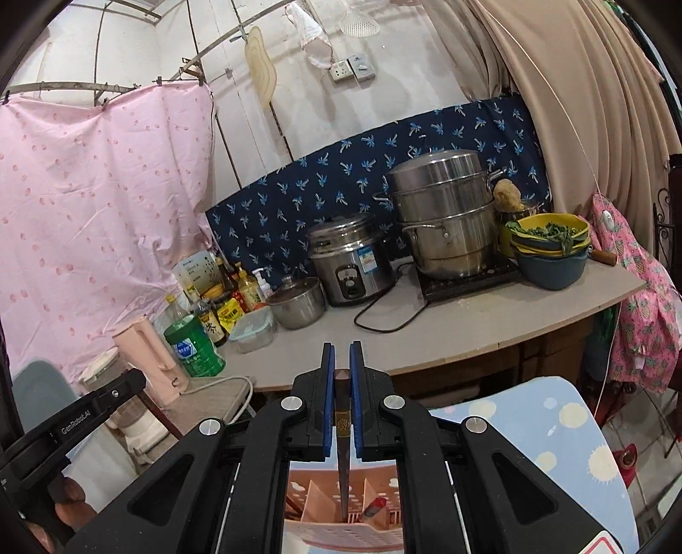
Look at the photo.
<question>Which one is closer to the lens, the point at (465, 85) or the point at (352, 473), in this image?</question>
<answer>point at (352, 473)</answer>
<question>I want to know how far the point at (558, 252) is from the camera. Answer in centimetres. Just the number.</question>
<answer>43.7</answer>
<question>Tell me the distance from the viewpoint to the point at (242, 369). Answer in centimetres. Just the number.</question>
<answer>69.1</answer>
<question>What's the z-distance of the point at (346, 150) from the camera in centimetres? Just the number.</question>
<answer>88.1</answer>
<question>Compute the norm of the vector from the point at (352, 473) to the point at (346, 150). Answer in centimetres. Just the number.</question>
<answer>95.5</answer>
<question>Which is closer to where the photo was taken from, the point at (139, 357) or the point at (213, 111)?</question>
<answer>point at (139, 357)</answer>
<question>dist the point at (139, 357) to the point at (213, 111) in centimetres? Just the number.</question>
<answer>113.0</answer>
